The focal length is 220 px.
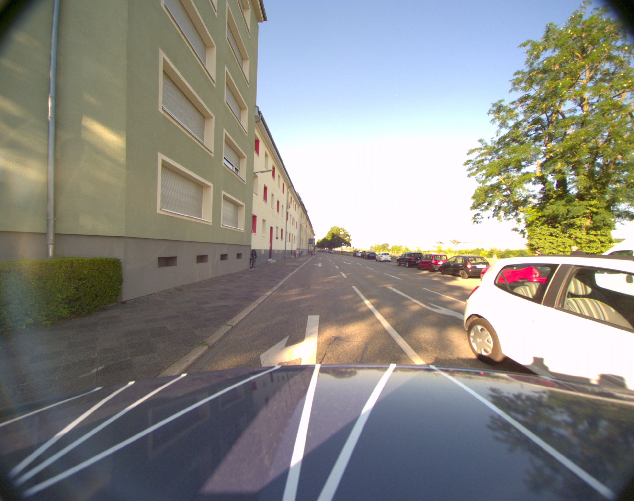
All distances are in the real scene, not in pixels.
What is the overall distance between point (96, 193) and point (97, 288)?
2.14 metres

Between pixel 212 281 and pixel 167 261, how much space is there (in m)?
2.94

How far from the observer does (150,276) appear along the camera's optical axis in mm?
6253

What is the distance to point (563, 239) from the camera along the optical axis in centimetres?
1401

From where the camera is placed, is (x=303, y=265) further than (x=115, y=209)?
Yes

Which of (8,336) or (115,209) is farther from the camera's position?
(115,209)

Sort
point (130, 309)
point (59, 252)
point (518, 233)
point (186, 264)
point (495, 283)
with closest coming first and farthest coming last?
point (495, 283)
point (59, 252)
point (130, 309)
point (186, 264)
point (518, 233)

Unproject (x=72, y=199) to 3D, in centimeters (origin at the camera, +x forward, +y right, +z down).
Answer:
(479, -528, -114)

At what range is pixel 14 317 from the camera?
3345 millimetres

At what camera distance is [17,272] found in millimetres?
3678

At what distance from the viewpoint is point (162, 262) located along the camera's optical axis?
713cm

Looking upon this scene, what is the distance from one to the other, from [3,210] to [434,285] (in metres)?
13.8

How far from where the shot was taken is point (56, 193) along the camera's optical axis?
4660 millimetres

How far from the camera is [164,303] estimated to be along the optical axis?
20.0 feet

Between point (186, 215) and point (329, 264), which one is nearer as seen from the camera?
point (186, 215)

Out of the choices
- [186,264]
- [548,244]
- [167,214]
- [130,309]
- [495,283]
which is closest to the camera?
[495,283]

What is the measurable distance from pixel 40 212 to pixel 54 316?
2315 mm

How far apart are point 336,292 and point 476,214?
1588cm

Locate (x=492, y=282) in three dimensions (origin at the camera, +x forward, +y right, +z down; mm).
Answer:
(3002, 2346, 392)

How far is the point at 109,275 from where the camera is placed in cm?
484

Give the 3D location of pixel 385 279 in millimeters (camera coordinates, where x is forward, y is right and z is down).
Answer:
(12578, 3774, 1480)

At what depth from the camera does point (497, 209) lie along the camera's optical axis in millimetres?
17942

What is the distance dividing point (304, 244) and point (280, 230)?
1095 inches
